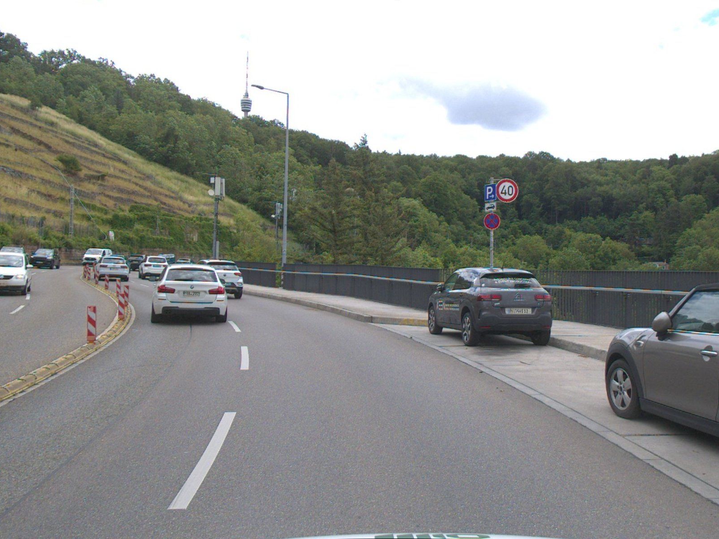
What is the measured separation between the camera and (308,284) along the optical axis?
117 ft

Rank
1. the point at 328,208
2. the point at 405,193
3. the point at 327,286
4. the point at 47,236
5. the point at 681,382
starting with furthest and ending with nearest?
the point at 47,236, the point at 328,208, the point at 405,193, the point at 327,286, the point at 681,382

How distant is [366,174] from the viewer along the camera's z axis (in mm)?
47302

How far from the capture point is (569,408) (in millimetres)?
7818

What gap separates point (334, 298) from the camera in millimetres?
28851

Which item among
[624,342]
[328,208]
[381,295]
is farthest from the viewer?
[328,208]

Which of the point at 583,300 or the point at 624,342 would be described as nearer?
the point at 624,342

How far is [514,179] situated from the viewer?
18.7 metres

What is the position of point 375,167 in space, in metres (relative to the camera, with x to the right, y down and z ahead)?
(1.01, -6.23, 46.46)

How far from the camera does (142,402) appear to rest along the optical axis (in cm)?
828

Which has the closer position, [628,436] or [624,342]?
[628,436]

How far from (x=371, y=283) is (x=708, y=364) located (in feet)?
74.3

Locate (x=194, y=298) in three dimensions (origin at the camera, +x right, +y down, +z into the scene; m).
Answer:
(-3.92, 0.67, 17.51)

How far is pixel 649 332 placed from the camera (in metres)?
7.13

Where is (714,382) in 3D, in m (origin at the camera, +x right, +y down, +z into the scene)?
(2.97, 0.91, 5.96)

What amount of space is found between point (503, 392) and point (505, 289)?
5222mm

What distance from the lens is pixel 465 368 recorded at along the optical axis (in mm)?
10959

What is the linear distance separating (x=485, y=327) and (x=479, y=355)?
114cm

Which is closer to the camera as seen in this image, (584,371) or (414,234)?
(584,371)

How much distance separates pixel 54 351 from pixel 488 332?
8.09m

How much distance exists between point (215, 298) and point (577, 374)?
9940 mm

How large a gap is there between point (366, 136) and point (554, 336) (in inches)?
1369

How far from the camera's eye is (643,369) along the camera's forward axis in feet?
23.2
